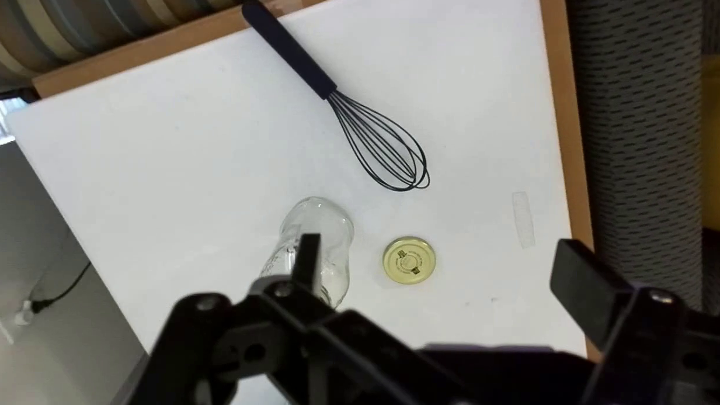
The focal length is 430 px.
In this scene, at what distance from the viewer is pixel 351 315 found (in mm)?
96

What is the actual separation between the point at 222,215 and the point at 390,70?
0.901 ft

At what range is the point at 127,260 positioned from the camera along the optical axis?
0.579 metres

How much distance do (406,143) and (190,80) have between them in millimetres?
253

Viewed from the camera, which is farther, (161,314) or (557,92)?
(161,314)

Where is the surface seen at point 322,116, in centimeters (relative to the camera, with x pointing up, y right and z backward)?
(9.9, -4.4, -49.2)

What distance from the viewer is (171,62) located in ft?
1.560

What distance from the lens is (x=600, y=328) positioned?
130mm

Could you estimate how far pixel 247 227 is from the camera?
21.70 inches

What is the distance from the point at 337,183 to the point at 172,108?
209 millimetres

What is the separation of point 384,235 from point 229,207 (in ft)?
0.652

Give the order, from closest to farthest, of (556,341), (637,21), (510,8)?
(510,8)
(637,21)
(556,341)

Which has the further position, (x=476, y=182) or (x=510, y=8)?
(x=476, y=182)

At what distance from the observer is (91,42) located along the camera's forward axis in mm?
523

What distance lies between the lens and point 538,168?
0.500 meters

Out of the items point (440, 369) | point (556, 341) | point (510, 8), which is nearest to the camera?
point (440, 369)

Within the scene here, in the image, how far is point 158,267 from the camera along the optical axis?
581mm

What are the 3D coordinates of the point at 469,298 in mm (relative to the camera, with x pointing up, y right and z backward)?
(-128, 147, -573)

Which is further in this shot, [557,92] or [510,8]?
[557,92]

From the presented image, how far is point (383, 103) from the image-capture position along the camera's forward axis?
1.581 ft

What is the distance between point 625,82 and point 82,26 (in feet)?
2.140

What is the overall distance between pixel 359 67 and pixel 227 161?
193 millimetres

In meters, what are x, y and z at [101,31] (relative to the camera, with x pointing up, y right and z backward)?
(0.204, -0.308, -0.514)
